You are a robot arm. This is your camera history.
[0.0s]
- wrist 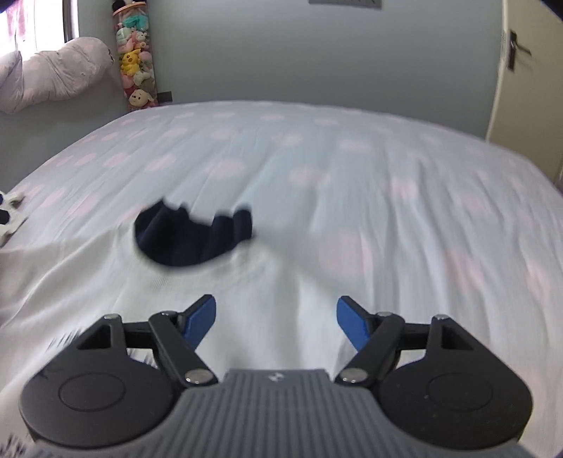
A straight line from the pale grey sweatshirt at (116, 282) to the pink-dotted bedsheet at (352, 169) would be 41.4 cm long.
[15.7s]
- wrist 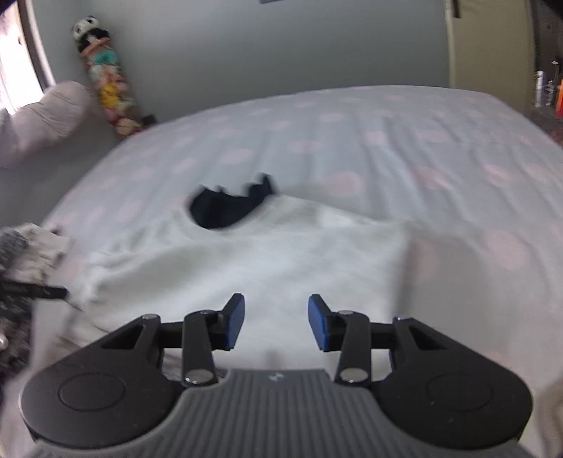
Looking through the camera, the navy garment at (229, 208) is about 40.0 cm away.
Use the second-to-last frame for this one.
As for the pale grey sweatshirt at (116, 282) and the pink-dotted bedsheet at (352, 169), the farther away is the pink-dotted bedsheet.
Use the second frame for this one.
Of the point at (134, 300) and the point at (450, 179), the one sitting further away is the point at (450, 179).
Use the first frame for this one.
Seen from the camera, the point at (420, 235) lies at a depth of 31.1 cm.
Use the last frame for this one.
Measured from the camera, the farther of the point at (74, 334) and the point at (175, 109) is the point at (175, 109).
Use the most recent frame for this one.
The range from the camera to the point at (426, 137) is 47.3 cm.
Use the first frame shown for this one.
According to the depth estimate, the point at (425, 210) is 35.2 cm from the camera.
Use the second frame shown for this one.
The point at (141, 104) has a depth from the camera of 180.9 cm.
